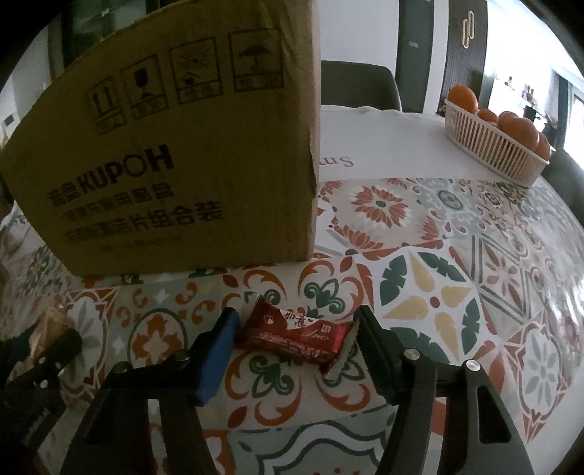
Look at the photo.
> Depth estimate for the surface at x=218, y=136, please. Use centimeters.
Approximately 7.6cm
> What is the distance between the camera and the surface at x=476, y=261 in centimeters?
Approximately 14.4cm
> Quick sanity check: the surface at x=411, y=189 more than 30cm out from the camera? Answer yes or no.
No
> Report the point-to-point distance between the surface at x=218, y=136 and the surface at x=411, y=189. Use centimeters.
Approximately 19.8cm
> Guess how far the surface at x=353, y=73 is from the lens. Use centimeters.
Approximately 41.8cm
